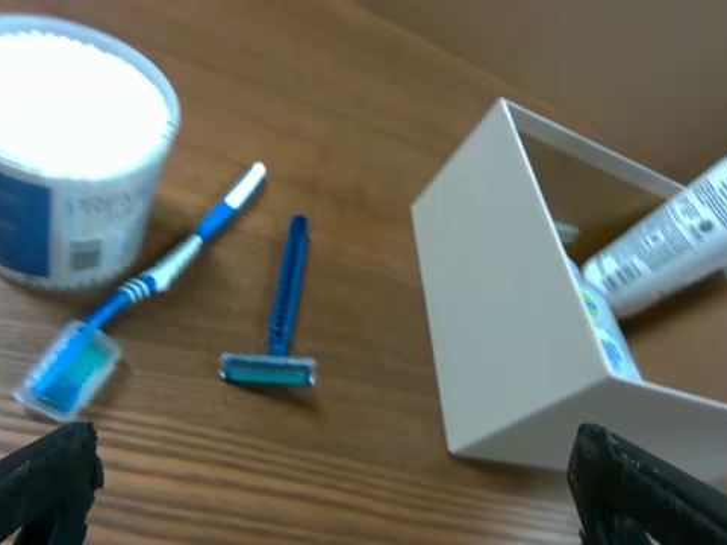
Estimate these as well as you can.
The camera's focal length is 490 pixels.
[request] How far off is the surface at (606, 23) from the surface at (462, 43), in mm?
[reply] 164 mm
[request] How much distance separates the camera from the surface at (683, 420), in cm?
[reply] 22.7 cm
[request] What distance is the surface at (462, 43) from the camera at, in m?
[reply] 0.591 m
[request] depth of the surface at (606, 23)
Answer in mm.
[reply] 580 mm
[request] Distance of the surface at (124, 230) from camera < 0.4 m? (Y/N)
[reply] Y
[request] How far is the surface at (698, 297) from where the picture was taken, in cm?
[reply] 34.6 cm
